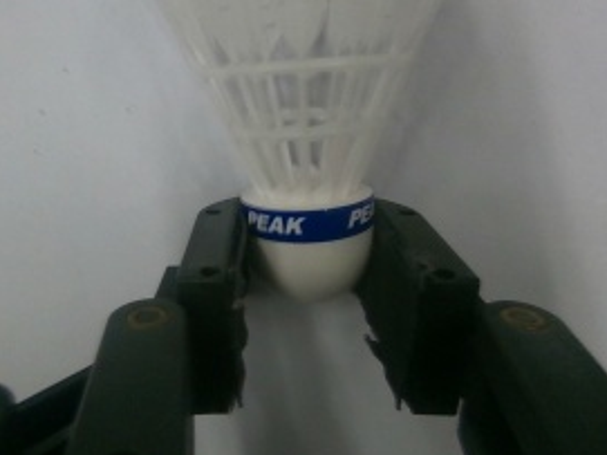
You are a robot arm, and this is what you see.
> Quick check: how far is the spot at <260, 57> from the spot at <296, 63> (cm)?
0.5 cm
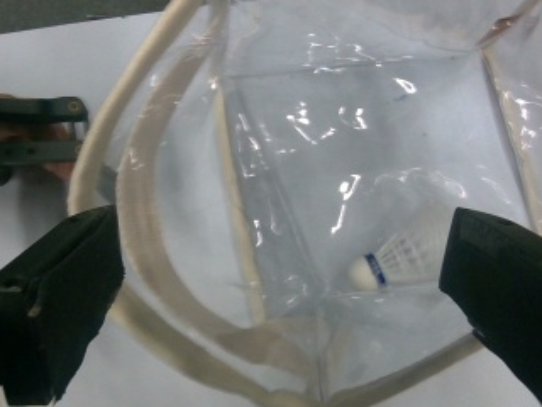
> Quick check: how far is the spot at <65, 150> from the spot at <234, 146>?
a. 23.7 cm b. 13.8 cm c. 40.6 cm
b. 13.8 cm
